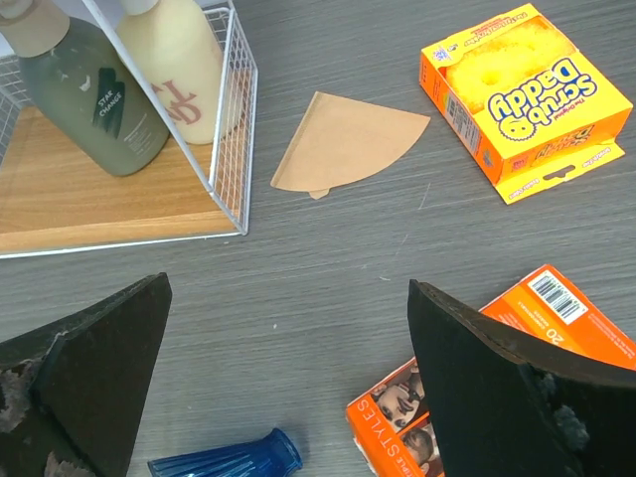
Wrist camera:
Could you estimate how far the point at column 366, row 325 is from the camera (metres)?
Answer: 0.334 m.
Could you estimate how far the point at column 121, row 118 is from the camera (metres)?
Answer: 0.365 m.
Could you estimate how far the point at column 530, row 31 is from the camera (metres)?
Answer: 0.368 m.
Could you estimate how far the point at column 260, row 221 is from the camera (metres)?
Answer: 0.388 m.
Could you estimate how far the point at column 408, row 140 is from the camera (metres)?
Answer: 0.395 m.
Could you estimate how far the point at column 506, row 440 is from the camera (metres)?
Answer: 0.083 m.
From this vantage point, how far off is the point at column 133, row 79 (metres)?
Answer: 0.359 m.
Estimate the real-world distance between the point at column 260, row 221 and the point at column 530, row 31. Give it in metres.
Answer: 0.280 m.
